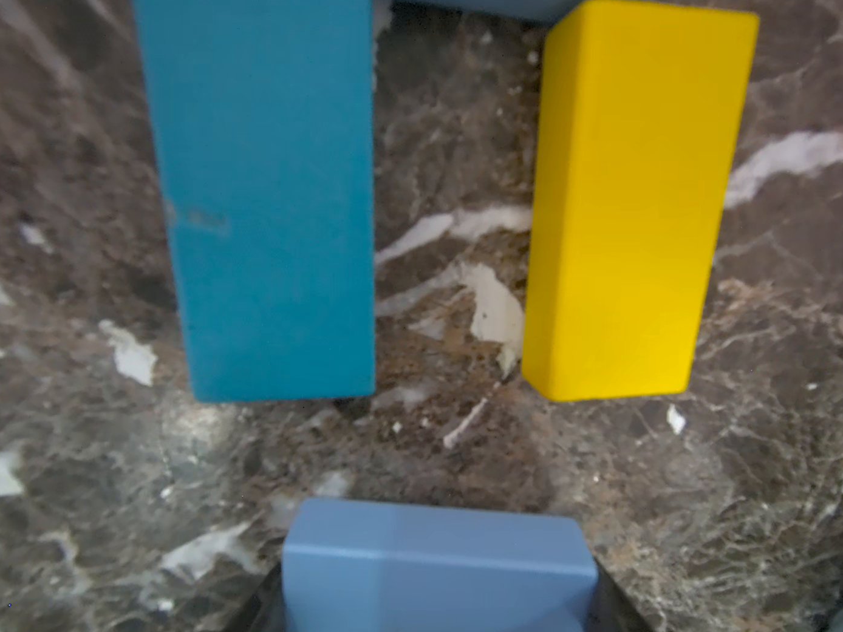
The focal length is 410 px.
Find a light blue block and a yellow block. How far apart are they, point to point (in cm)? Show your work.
Light blue block: at (432, 579), depth ≈ 7.9 cm
Yellow block: at (632, 200), depth ≈ 7.0 cm
Offset in the image plane ≈ 7.4 cm
Depth offset = 7.9 - 7.0 = 0.9 cm
Total distance = √(offset in the image plane² + depth offset²) = √(7.4² + 0.9²) = 7.5 cm
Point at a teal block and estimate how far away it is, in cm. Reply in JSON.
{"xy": [268, 193], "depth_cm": 6.0}
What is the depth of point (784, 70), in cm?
8.3
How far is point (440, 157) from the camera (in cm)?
7.6
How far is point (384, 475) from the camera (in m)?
0.09
